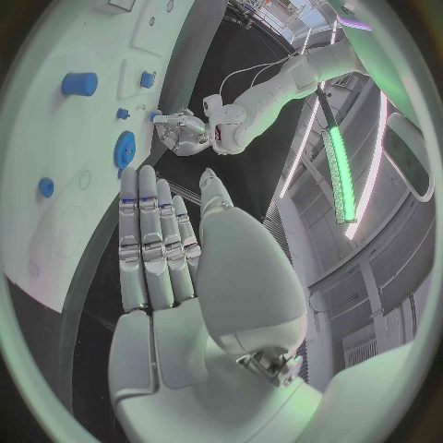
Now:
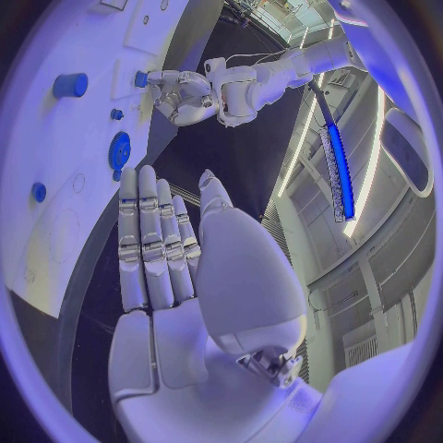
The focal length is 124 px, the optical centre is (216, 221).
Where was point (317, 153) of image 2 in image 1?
[320, 155]
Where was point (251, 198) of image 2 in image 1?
[252, 199]
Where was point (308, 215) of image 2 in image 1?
[310, 217]
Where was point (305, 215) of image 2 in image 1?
[307, 217]
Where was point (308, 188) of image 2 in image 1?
[310, 190]
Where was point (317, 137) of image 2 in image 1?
[319, 139]
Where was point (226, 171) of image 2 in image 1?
[228, 171]
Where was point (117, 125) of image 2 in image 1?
[123, 124]
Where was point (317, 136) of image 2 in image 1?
[319, 137]
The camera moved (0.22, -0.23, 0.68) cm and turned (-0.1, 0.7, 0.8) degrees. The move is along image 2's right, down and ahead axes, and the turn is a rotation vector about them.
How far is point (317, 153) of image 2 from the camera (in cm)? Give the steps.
Same point in image 1: (320, 155)
Lens distortion: too large to triangulate
Estimated depth ≈ 233.1 cm
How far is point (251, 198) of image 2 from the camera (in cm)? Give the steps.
Same point in image 1: (252, 199)
Lens distortion: too large to triangulate
Estimated depth ≈ 135.6 cm
